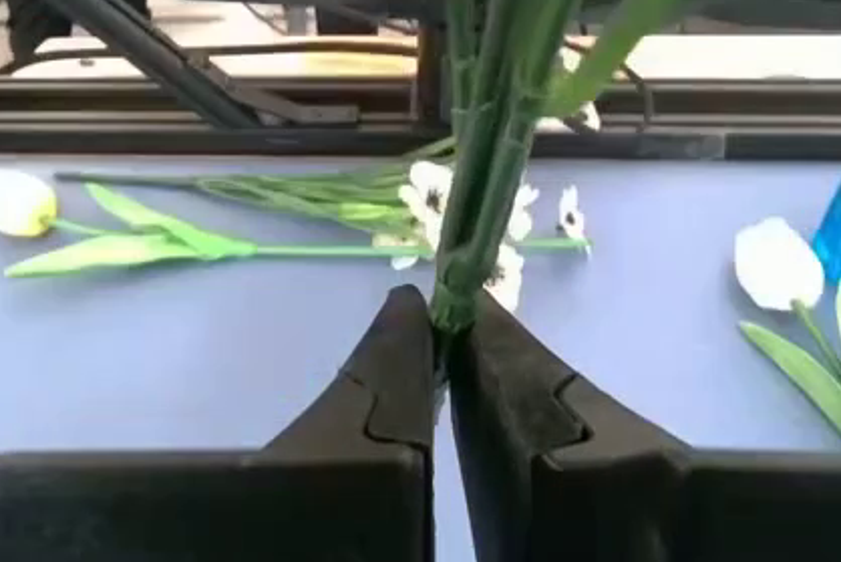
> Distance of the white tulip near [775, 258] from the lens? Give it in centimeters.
29.1
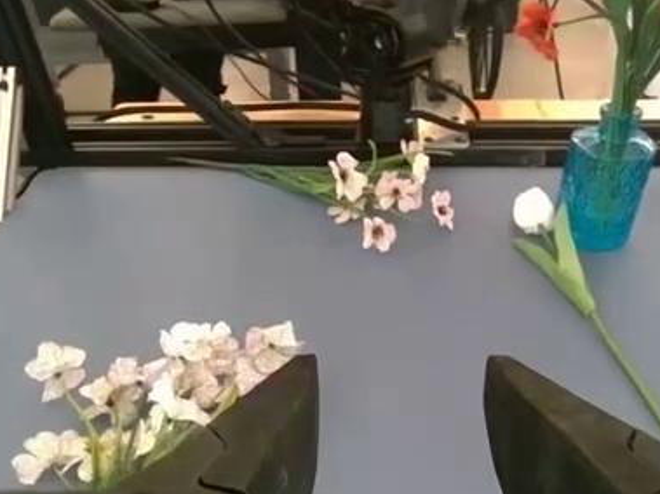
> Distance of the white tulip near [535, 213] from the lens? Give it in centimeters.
46.3
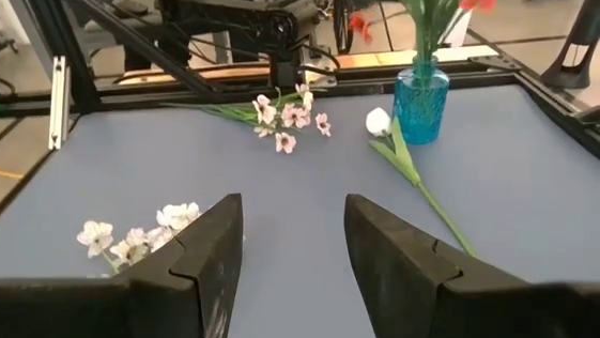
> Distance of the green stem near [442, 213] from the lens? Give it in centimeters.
35.6
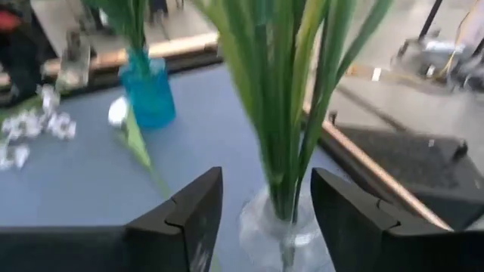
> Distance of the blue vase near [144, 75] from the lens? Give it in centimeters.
32.4
